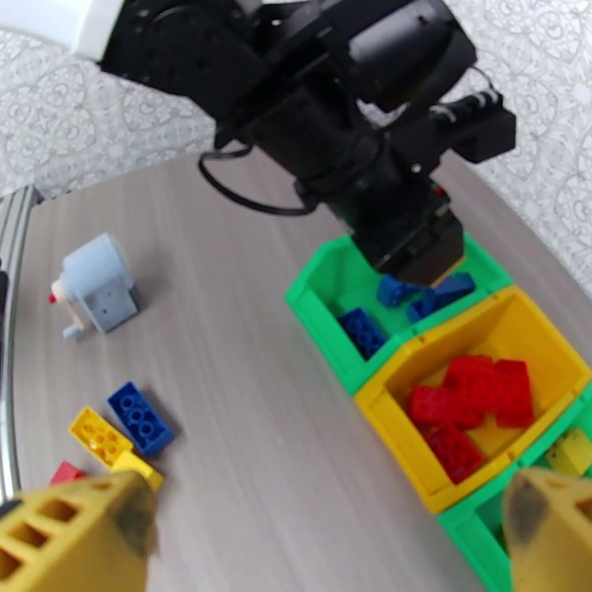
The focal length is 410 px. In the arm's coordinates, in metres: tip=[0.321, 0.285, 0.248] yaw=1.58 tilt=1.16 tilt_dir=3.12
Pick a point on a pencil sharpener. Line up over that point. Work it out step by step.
Pencil sharpener: pixel (96, 282)
Where the gripper would land: (318, 554)
Gap right in the picture ~ -0.214 m
Gap up in the picture ~ 0.204 m
Picture right, in the arm's axes = (cos(yaw), sin(yaw)) = (cos(1.58), sin(1.58)) = (-0.009, 1.000)
Picture up, in the arm's axes = (-sin(yaw), cos(yaw)) = (-1.000, -0.009)
Move = gap right * picture right + gap up * picture up = -0.214 * (-0.009, 1.000) + 0.204 * (-1.000, -0.009) = (-0.202, -0.216) m
Target = tip + move = (0.321, 0.285) + (-0.202, -0.216) = (0.119, 0.069) m
Length of the move = sqrt((-0.202)**2 + (-0.216)**2) = 0.296 m
Already lined up (within 0.02 m)? 0.296 >= 0.02, so no
